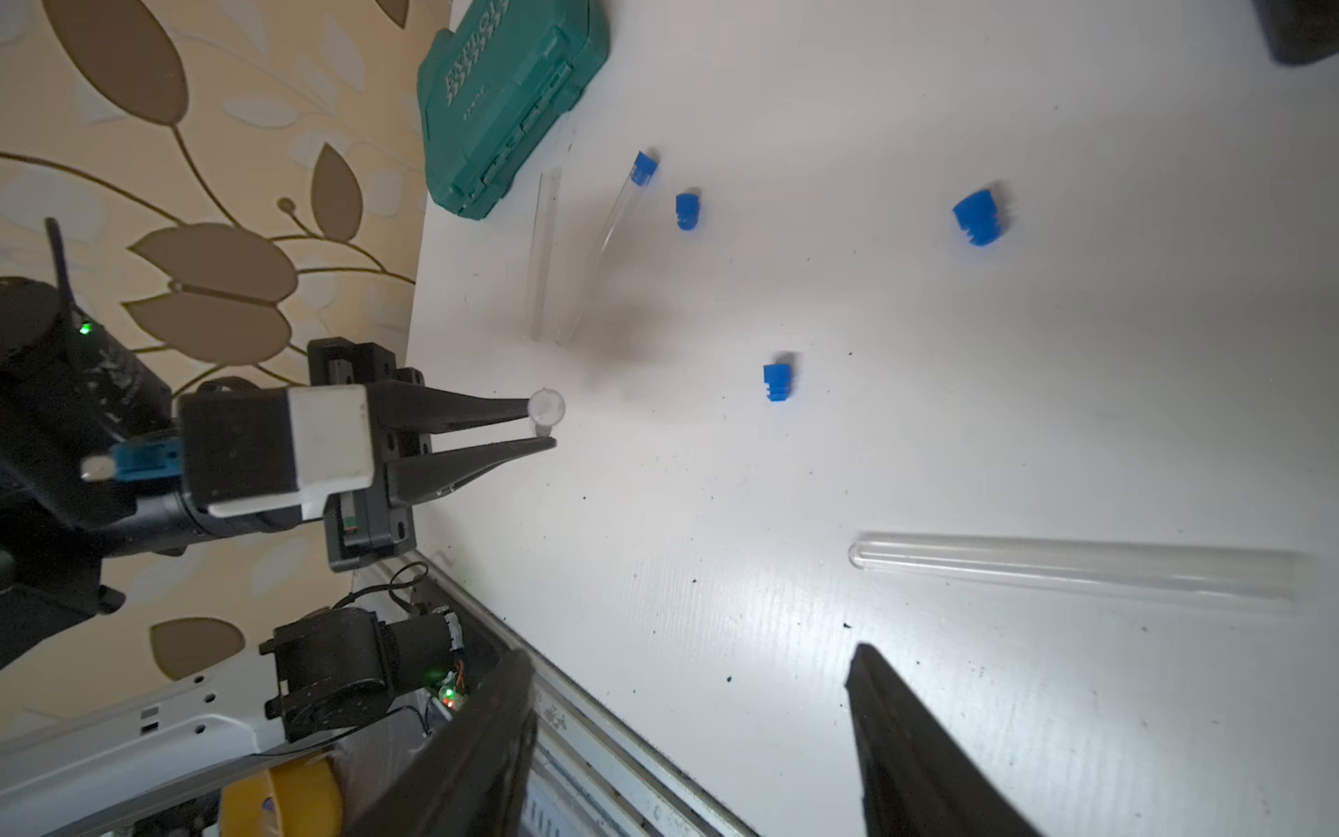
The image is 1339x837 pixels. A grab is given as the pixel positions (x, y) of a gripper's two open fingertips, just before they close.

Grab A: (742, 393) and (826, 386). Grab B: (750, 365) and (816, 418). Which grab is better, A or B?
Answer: A

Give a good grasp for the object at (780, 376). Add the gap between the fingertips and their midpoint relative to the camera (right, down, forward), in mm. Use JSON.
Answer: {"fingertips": [[756, 388], [809, 382]], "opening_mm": 35, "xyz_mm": [61, -14, 283]}

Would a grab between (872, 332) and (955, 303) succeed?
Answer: No

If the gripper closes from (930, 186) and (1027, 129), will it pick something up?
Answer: No

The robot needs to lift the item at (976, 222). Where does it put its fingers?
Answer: [[935, 246], [1029, 194]]

